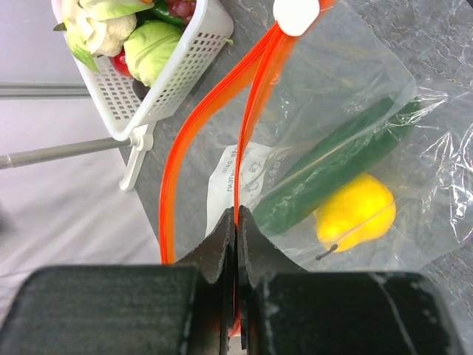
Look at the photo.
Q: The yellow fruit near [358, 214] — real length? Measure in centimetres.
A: 7.6 cm
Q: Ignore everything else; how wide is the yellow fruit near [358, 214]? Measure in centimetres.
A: 5.3 cm
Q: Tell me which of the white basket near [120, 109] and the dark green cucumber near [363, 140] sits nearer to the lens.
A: the dark green cucumber
